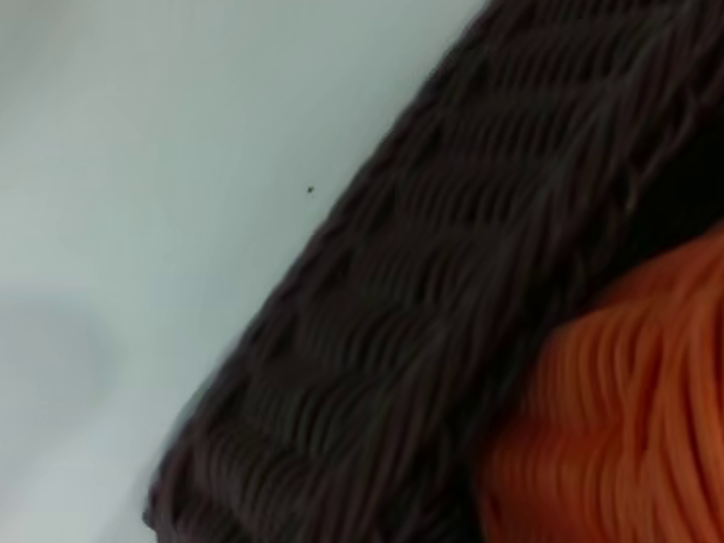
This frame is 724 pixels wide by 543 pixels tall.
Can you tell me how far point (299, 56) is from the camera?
281 mm

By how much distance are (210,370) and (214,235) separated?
0.03 m

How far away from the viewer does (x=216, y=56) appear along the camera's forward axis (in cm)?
27.0

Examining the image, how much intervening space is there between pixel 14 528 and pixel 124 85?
10.3cm

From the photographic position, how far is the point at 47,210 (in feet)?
0.84

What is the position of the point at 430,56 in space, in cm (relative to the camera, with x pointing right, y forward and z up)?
(1.8, 29.8, 5.5)

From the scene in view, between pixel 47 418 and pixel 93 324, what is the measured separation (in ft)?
0.08

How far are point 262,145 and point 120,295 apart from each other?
50mm

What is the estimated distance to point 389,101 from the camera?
11.62 inches

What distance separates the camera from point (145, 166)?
26.5cm

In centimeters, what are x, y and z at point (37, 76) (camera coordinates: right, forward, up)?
(-7.0, 24.9, 4.2)

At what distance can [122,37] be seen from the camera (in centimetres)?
25.7

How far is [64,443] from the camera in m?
0.27

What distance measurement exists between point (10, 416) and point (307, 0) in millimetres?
119

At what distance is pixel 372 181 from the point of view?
28.6 centimetres

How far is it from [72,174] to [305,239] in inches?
2.43

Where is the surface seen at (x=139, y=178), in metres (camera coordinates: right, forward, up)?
(-0.051, 0.265, 0.021)

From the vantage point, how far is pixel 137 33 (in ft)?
0.85
